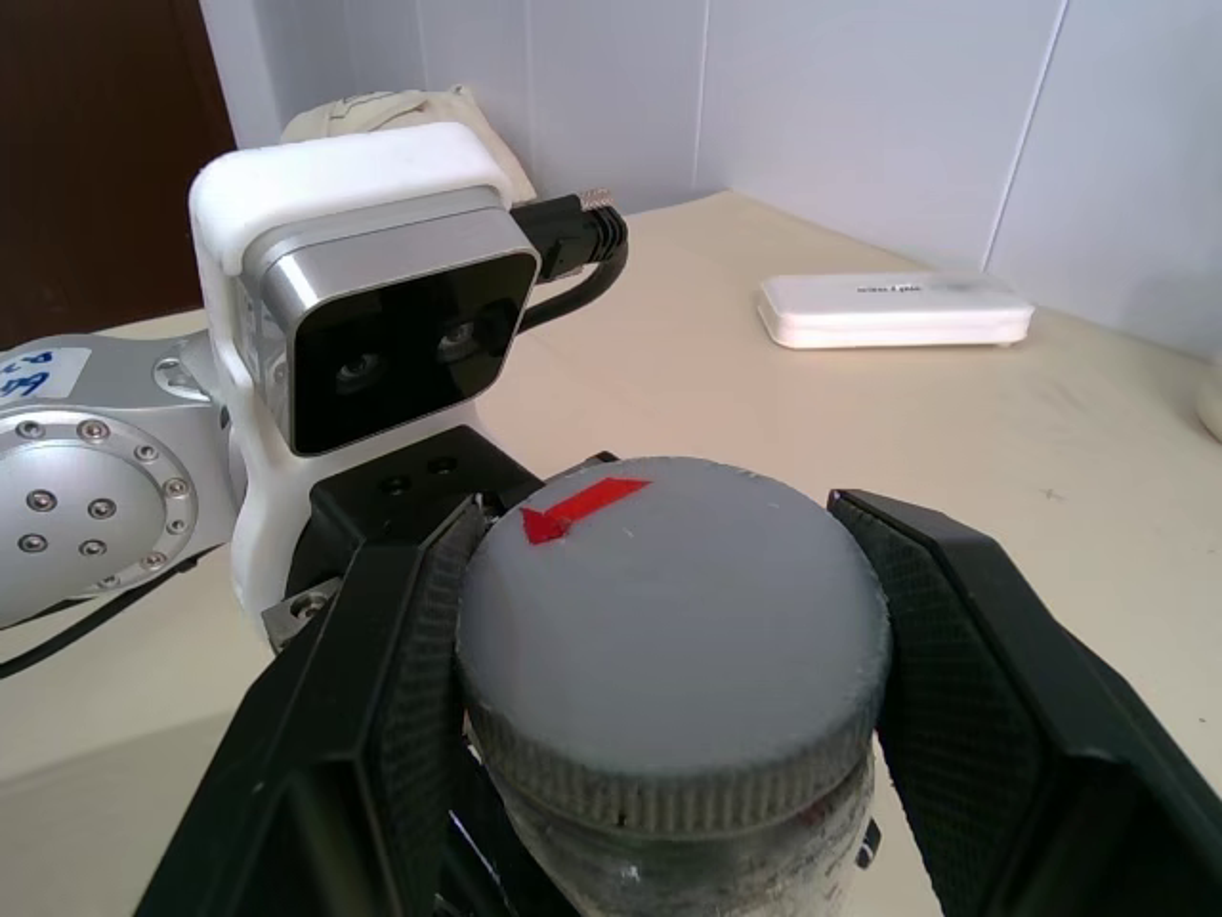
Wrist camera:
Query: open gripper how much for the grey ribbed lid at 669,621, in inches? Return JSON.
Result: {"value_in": 1.8}
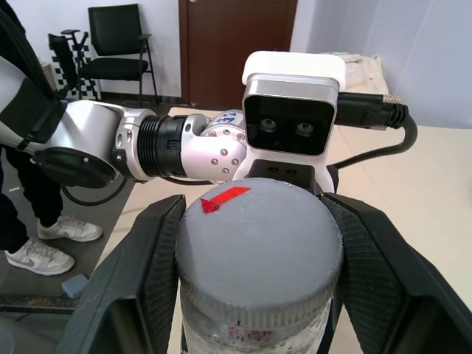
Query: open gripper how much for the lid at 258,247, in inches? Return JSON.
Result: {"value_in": 1.8}
